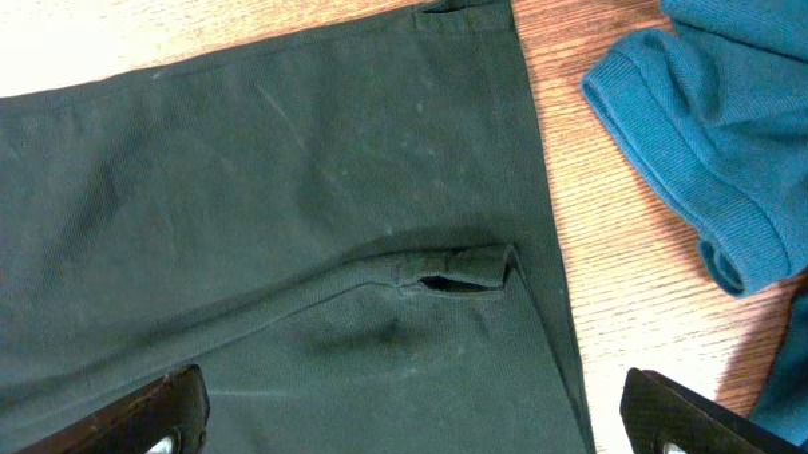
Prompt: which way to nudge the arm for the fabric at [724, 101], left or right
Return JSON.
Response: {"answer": "right"}

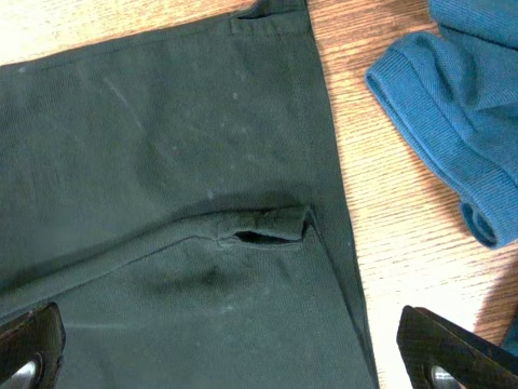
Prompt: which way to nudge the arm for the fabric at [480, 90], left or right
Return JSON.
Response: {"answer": "right"}

